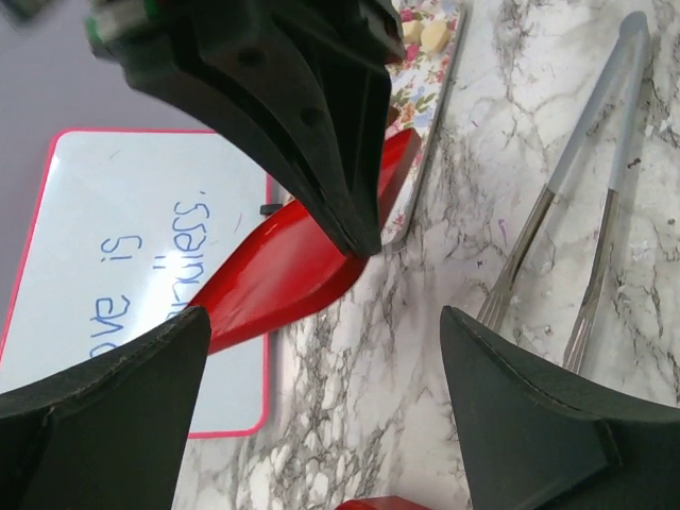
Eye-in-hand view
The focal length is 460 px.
Relative to the camera, is the spot at (660, 417) nearer than the spot at (478, 75)? Write 1 for yes and 0 for no. -> 1
the spot at (578, 456) or the spot at (413, 478) nearer to camera -> The spot at (578, 456), I think.
Along the camera's viewing axis, how much farther is the spot at (346, 338) than the spot at (358, 220)? -> Just about 29.2 cm.
Tell me the distance between the camera and the spot at (293, 189). -> 17.8 cm.
The spot at (478, 75) to the spot at (660, 417), how far? -> Straight line: 45.7 cm.
Straight-line distance, the spot at (578, 456) to the spot at (413, 478)? -> About 35.7 cm.
